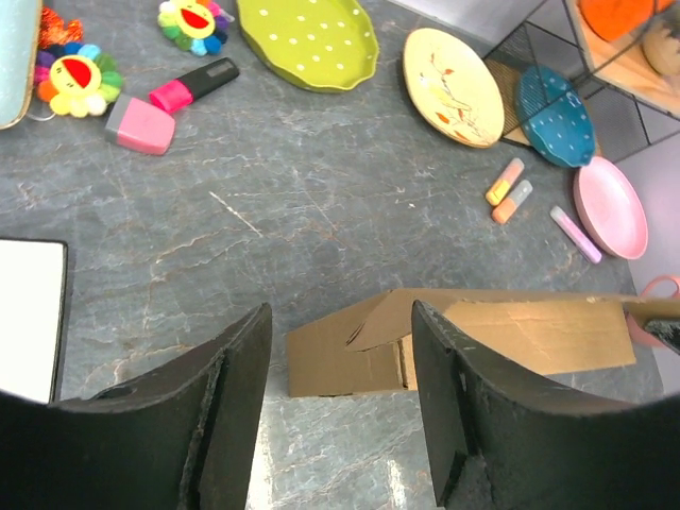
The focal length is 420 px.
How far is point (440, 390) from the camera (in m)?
0.10
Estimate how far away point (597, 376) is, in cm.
62.4
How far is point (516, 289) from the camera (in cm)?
59.3
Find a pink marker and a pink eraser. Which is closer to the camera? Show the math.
Pink marker: pixel (589, 250), depth ~ 68.6 cm
Pink eraser: pixel (138, 126), depth ~ 37.4 cm
Comparison: 37.4 < 68.6
Closer to the camera: pink eraser
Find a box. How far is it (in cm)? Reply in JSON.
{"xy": [581, 328], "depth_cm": 34.2}
